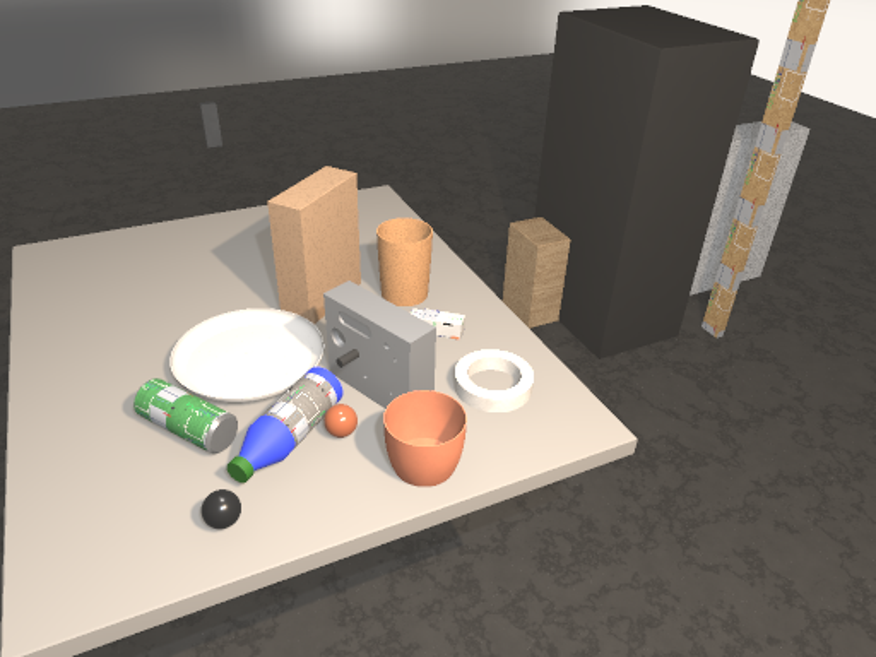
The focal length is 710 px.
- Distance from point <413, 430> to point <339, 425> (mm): 93 millimeters
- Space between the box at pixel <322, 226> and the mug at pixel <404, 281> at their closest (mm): 36 millimeters
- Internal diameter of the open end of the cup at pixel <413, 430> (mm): 95 millimeters
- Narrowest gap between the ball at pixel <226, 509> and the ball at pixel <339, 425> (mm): 144 millimeters
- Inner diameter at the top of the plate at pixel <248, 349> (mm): 212 millimeters
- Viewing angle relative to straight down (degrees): 55 degrees
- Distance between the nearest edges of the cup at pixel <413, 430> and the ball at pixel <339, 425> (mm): 52 millimeters
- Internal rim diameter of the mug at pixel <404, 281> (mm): 85 millimeters
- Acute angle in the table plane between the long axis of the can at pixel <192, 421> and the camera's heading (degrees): 60 degrees
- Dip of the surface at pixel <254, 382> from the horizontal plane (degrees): 0 degrees
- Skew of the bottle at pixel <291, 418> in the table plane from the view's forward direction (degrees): 25 degrees
